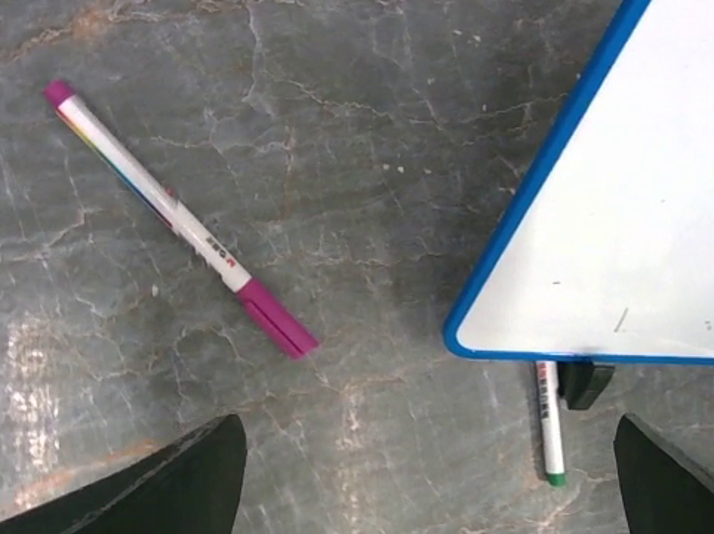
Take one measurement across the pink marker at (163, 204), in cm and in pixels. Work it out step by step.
True size ≈ 13.9 cm
Endpoints: (48, 86), (308, 353)
Apparent size = √((308 − 48)² + (353 − 86)²) = 373 px
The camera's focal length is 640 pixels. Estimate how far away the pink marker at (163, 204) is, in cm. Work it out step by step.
Depth = focal length × true size / apparent size = 640 × 13.9 / 373 = 23.8 cm
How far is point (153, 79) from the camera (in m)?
0.254
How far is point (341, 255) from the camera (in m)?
0.291
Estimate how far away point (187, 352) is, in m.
0.268
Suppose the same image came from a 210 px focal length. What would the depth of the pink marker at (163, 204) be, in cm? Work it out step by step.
Depth = focal length × true size / apparent size = 210 × 13.9 / 373 = 7.8 cm
